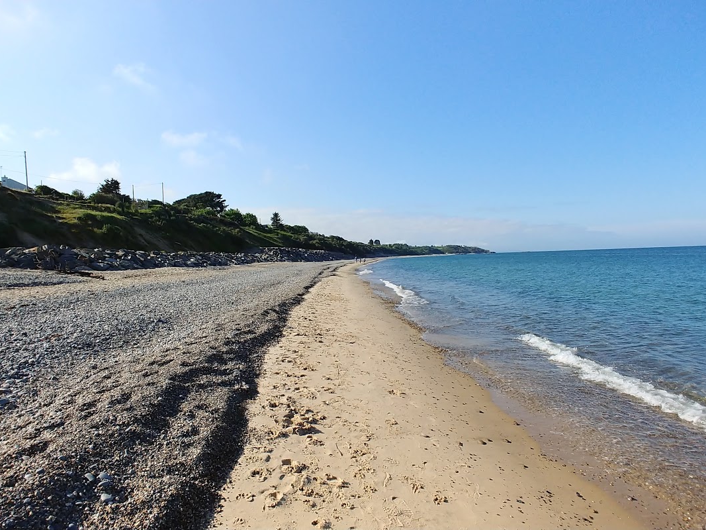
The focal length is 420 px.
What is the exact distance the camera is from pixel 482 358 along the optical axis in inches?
441

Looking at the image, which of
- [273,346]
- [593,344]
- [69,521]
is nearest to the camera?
[69,521]

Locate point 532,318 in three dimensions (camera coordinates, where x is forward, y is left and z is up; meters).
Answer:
(17.20, -7.29, -2.21)

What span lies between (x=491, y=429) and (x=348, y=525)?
3600 mm

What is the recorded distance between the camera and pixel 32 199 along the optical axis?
40.7 m

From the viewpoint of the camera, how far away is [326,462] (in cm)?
496

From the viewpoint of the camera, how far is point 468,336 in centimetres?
1385

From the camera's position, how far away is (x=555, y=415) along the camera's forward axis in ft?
24.5

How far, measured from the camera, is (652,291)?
26976 mm

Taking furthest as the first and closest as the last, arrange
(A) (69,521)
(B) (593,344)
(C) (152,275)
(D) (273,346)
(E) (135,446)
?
(C) (152,275), (B) (593,344), (D) (273,346), (E) (135,446), (A) (69,521)

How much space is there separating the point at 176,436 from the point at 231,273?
27292mm

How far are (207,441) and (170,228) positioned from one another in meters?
54.2

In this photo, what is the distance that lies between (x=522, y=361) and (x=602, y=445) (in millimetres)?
4520

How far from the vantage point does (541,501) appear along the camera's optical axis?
15.7 feet

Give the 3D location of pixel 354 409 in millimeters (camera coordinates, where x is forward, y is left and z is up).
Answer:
(6744, -4, -2336)

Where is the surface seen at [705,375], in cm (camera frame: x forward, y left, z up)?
(963, -791, -251)

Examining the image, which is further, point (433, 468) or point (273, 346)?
point (273, 346)

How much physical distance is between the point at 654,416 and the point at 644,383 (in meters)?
1.94

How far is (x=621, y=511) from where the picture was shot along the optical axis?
15.6ft

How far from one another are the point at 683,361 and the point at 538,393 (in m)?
5.09

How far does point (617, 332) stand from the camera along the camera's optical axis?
14219mm

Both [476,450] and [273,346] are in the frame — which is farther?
[273,346]

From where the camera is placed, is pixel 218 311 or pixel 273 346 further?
pixel 218 311
